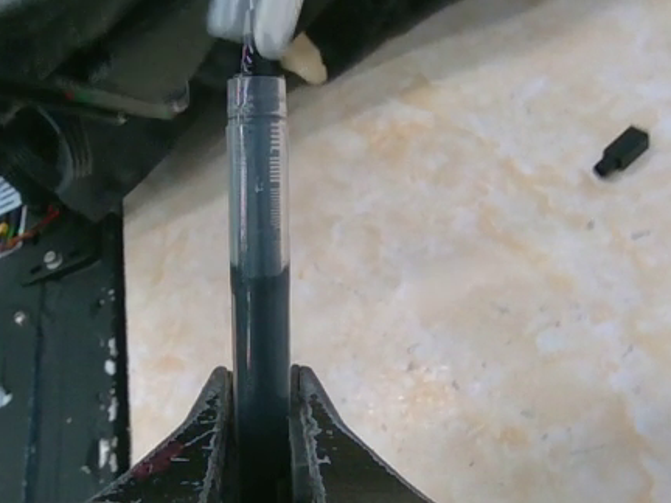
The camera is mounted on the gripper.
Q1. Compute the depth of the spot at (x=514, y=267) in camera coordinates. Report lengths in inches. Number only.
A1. 14.9

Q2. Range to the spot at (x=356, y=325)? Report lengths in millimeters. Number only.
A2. 390

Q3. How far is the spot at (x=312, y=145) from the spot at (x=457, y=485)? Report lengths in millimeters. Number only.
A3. 267

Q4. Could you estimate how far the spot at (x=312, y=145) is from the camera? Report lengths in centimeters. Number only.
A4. 49.3

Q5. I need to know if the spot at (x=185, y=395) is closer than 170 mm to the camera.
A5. No

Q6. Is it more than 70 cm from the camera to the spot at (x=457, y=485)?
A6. No

